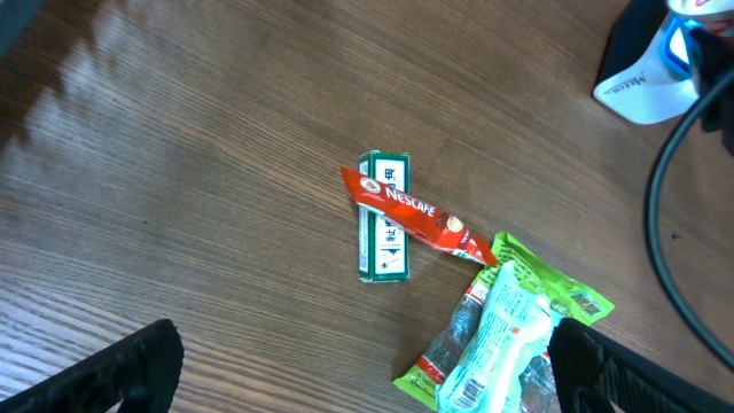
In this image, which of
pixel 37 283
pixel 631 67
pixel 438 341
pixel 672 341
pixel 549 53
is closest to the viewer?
pixel 37 283

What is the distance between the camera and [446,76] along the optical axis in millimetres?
329

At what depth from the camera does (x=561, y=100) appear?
372 mm

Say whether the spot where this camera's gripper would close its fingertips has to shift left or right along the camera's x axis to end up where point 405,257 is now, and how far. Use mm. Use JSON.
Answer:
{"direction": "right", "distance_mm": 28}

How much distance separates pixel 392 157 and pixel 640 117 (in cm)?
29.5

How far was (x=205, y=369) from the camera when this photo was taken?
25.7 centimetres

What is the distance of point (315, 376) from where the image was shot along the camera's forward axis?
28.1 centimetres

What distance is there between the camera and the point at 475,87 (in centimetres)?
33.8

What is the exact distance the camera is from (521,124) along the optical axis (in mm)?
354

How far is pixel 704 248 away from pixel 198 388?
55.2cm

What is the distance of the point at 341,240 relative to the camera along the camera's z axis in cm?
29.1

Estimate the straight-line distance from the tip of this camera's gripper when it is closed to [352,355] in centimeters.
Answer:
21.3

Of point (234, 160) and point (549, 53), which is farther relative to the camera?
point (549, 53)

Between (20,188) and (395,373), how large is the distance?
288mm

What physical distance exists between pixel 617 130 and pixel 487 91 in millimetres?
168

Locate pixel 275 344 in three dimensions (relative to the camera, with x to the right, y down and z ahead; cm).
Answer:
(-6.8, 10.1, 27.3)

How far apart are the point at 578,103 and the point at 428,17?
0.182 m

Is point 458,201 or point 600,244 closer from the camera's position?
point 458,201

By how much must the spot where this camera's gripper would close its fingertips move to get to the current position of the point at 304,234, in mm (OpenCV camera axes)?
(-47, -13, 187)

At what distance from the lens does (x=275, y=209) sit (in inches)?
10.87

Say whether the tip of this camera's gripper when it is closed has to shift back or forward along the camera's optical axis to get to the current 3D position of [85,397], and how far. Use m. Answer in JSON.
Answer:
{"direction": "back", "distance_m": 0.031}

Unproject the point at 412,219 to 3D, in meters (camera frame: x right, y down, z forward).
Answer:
(0.032, 0.009, 0.277)

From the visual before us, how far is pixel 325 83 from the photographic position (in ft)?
0.958

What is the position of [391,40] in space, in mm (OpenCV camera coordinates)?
(19, -140, 313)

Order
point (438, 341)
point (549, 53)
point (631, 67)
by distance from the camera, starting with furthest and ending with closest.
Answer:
1. point (549, 53)
2. point (631, 67)
3. point (438, 341)

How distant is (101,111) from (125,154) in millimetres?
31
